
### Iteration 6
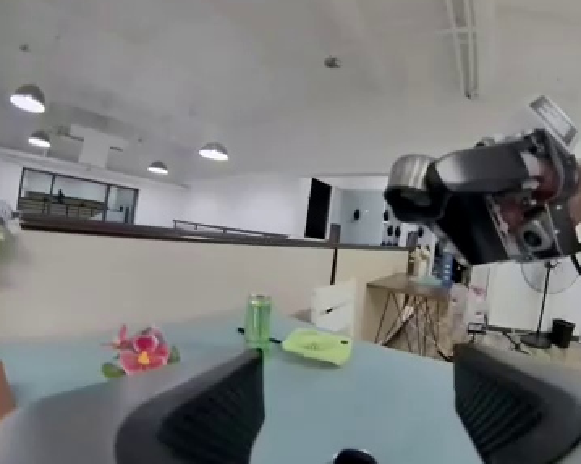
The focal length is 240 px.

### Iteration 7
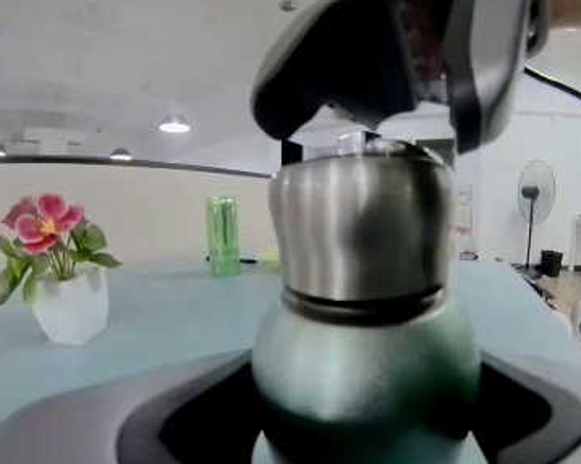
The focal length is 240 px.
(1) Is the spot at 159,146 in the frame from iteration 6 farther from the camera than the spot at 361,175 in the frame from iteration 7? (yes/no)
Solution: Yes
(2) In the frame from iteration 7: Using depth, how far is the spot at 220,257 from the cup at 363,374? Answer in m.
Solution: Approximately 0.43 m
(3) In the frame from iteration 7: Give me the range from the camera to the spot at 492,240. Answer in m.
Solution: Approximately 2.44 m
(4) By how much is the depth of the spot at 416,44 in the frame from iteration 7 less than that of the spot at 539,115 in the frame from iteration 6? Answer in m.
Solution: 0.03 m
